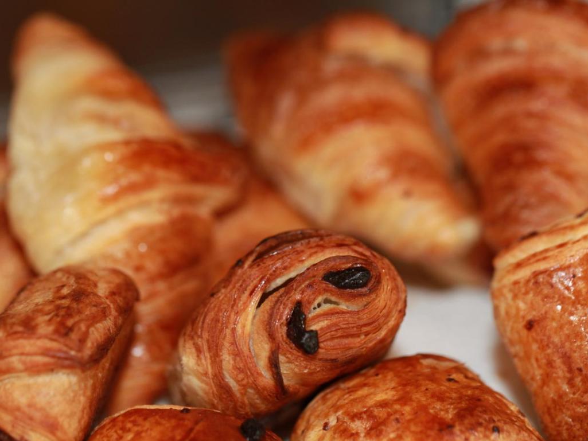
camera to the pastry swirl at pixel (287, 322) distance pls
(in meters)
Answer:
Approx. 0.245 m
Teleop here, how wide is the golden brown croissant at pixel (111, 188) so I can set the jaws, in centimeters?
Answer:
Approx. 6.1 cm
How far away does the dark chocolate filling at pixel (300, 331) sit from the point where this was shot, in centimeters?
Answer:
Approx. 24.4 cm
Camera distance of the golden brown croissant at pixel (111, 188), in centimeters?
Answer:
Approx. 29.7 cm
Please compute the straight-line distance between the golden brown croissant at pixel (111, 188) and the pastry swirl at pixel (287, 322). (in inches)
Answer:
Approx. 3.1 in
